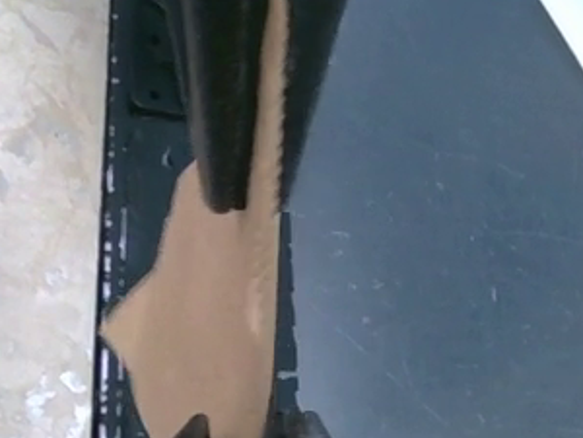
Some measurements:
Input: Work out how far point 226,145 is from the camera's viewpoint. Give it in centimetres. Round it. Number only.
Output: 11
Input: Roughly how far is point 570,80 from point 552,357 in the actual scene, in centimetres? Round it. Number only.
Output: 24
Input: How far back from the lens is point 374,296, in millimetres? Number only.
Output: 517
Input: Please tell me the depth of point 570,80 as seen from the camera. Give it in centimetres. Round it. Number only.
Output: 67
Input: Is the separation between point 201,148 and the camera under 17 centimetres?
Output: Yes.
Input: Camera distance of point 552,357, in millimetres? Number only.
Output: 550
